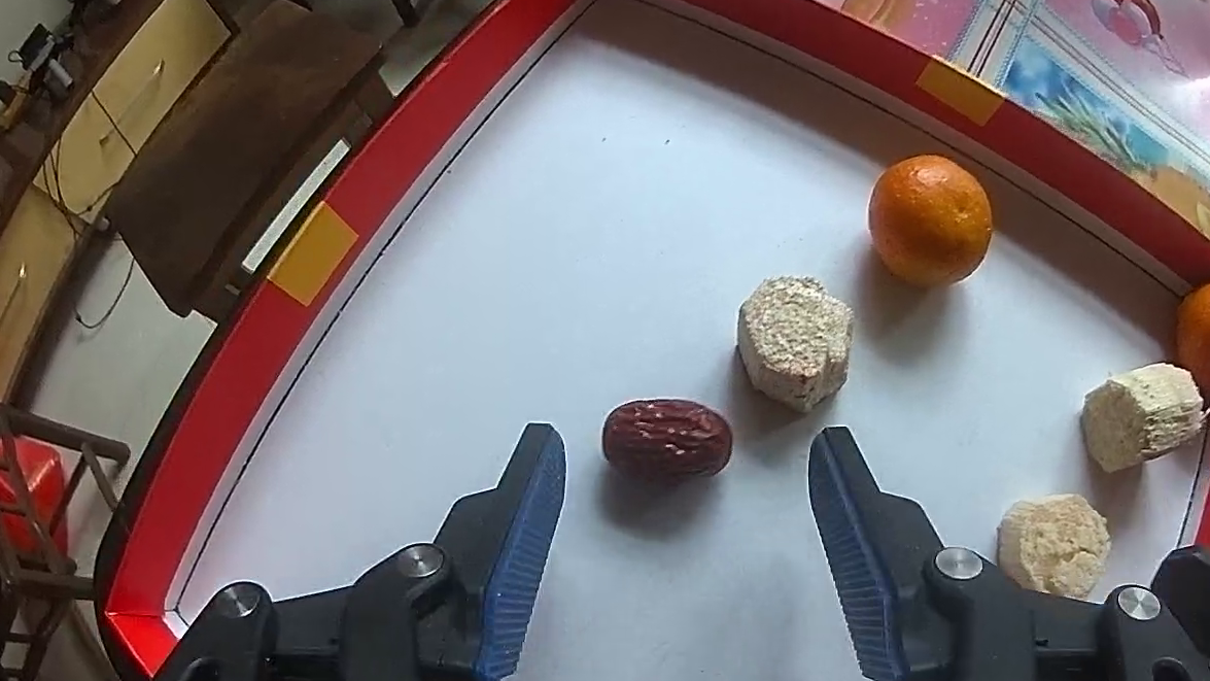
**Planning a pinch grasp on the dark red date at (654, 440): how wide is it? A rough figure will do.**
The dark red date at (654, 440) is roughly 2 centimetres across.

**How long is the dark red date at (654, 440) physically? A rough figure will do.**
The span of the dark red date at (654, 440) along its longest direction is 3 centimetres.

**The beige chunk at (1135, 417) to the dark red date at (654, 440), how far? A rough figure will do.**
The dark red date at (654, 440) lies at a distance from the beige chunk at (1135, 417) of about 12 centimetres.

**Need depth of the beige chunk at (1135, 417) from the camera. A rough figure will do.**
The distance from the camera to the beige chunk at (1135, 417) is 13 centimetres.

